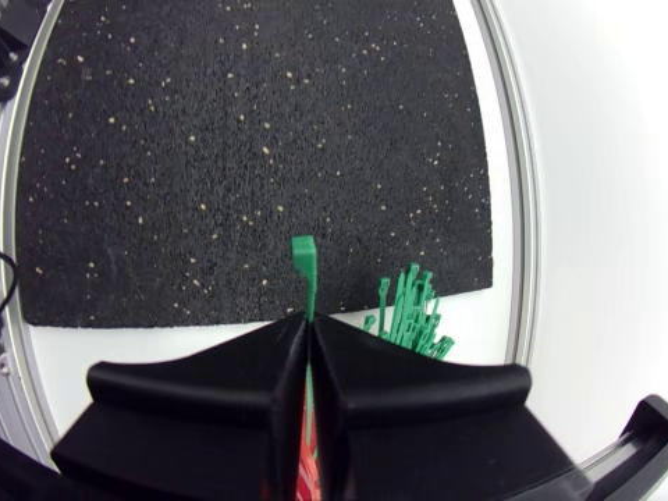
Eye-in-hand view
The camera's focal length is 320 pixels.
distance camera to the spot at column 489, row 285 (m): 0.425
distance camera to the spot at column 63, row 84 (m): 0.193
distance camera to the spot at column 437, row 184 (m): 0.378
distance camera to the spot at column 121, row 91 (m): 0.224
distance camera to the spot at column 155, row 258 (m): 0.249
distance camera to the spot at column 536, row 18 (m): 0.374
